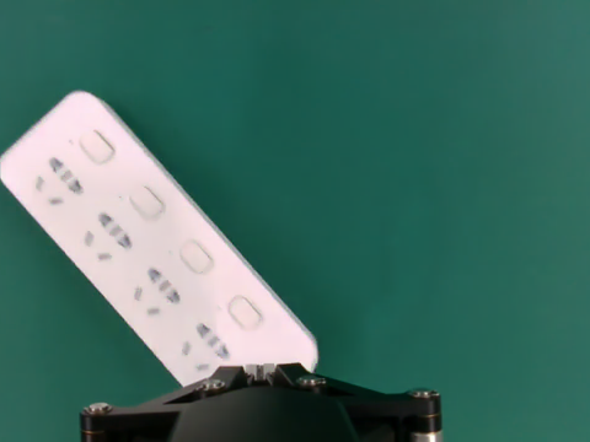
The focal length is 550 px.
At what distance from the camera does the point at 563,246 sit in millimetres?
345

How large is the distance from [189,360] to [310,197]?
4.78 inches

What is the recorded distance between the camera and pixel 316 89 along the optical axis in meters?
0.34

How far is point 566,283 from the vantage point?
0.34m

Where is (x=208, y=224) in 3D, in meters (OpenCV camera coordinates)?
(-0.050, 0.002, 0.317)

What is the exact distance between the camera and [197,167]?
343mm

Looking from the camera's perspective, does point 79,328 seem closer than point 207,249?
No

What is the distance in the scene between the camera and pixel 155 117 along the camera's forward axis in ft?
1.12

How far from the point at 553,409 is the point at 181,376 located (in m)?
0.23

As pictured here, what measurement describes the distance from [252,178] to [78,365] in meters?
0.16

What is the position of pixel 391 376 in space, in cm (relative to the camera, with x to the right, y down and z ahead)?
(5.9, 9.5, 34.3)

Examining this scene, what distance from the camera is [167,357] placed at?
1.037 feet

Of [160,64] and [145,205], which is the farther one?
[160,64]

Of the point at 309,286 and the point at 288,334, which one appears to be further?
the point at 309,286

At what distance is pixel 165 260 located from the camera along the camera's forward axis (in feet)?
1.04

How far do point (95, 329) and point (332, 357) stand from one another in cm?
14.9

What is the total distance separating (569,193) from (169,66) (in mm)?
256

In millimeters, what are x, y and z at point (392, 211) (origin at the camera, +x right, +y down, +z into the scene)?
(60, -6, 344)

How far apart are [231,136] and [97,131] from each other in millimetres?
79

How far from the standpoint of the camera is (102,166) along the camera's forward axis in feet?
1.03

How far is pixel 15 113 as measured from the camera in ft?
1.12
